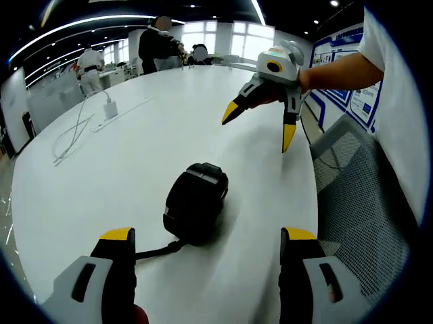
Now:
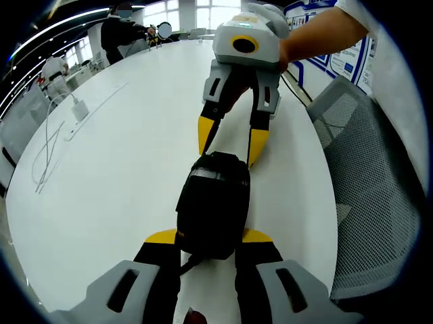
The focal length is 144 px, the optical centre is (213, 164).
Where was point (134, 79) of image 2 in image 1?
[164, 94]
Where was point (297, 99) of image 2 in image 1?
[304, 136]
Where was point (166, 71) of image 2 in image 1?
[194, 93]
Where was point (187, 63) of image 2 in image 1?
[213, 89]
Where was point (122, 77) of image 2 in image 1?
[154, 89]
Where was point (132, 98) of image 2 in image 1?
[160, 111]
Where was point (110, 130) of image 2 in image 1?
[136, 133]
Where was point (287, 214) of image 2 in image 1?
[266, 230]
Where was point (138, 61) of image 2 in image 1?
[170, 77]
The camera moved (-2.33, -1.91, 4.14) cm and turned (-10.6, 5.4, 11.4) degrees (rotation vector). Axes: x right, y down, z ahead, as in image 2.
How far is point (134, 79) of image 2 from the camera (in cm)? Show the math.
In image 1: (164, 94)
Lens distortion: too large to triangulate
Estimated depth ≈ 40.5 cm
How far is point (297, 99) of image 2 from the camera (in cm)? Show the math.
In image 1: (304, 136)
Lens distortion: too large to triangulate
Estimated depth ≈ 34.0 cm
